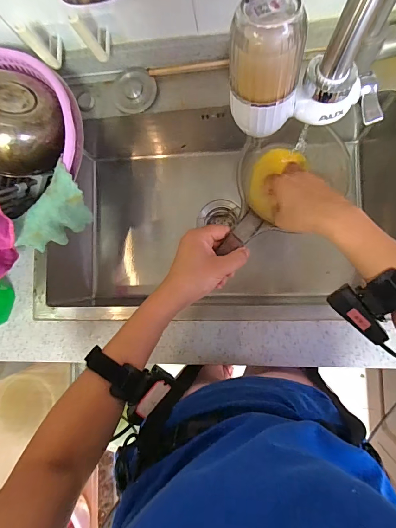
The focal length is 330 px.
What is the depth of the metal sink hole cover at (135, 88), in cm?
60.7
